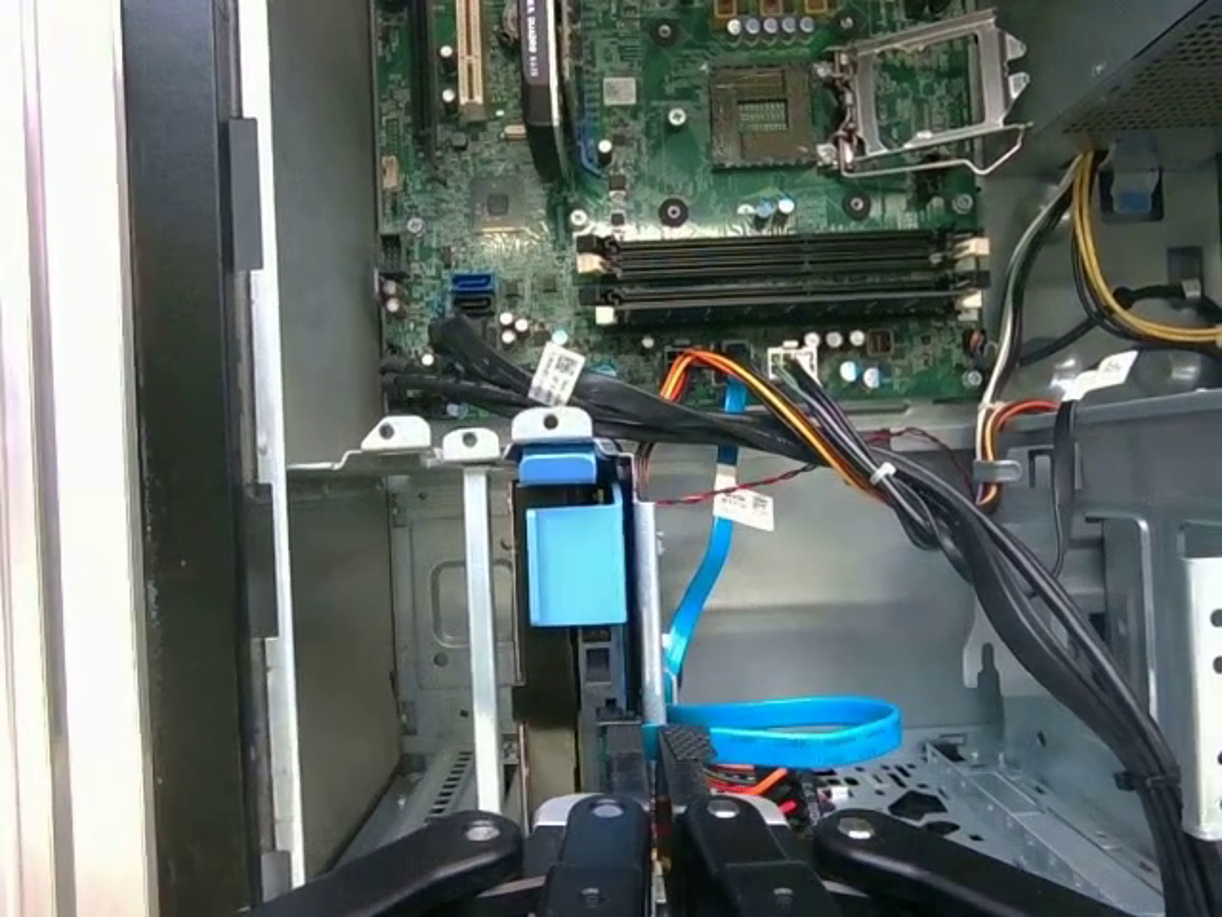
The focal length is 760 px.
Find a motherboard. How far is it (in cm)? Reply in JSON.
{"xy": [617, 182], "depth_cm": 30.6}
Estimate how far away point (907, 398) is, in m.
0.309
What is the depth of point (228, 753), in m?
0.149
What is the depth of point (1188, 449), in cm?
20.1
